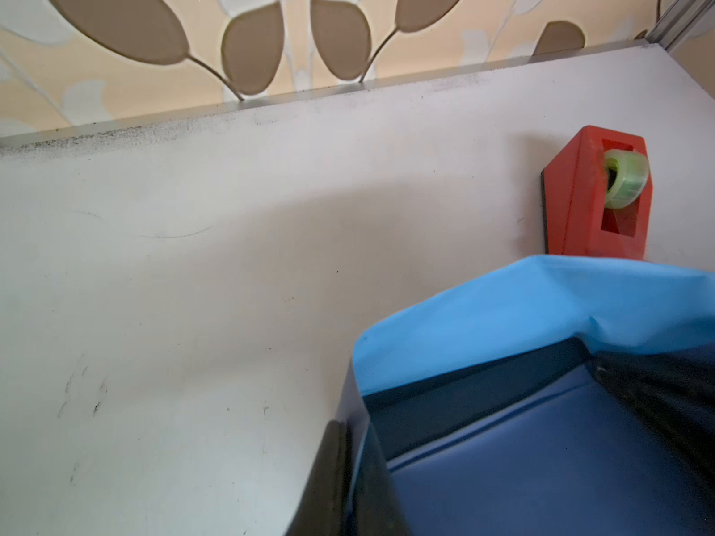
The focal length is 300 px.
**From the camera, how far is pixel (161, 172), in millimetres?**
313 mm.

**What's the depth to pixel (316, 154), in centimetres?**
33.9 cm.

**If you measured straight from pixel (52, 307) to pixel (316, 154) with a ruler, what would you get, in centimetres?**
27.9 cm.

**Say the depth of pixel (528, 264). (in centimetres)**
9.5 cm.

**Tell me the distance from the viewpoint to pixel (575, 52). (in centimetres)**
46.6 cm.

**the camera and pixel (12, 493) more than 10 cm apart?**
Yes.

